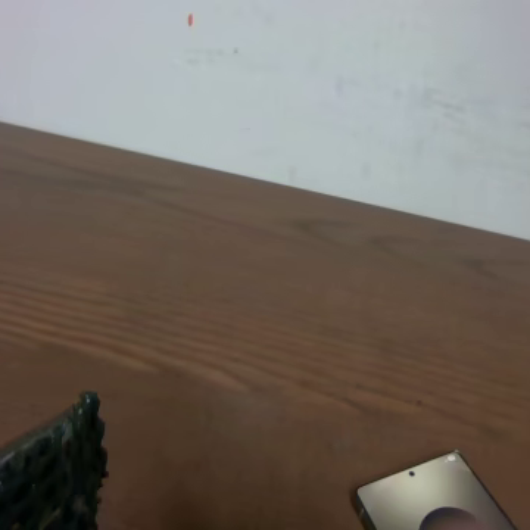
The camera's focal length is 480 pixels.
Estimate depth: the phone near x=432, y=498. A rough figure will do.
Approximately 11 inches.

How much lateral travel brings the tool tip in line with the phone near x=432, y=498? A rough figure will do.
Probably 2 inches right.

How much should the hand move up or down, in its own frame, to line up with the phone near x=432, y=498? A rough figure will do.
Target offset 6 inches down.

